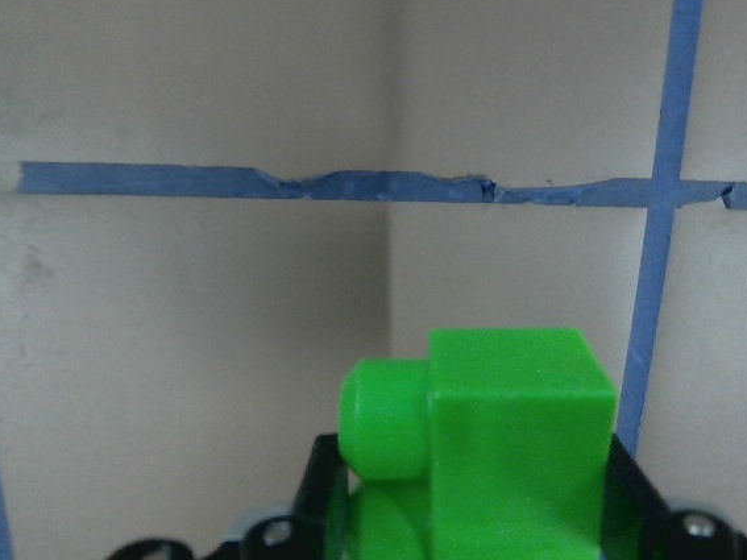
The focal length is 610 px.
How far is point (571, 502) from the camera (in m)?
0.129
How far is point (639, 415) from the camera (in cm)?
23.8
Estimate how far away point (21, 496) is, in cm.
23.0
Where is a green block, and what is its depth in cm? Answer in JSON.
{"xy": [474, 444], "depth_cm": 12.4}
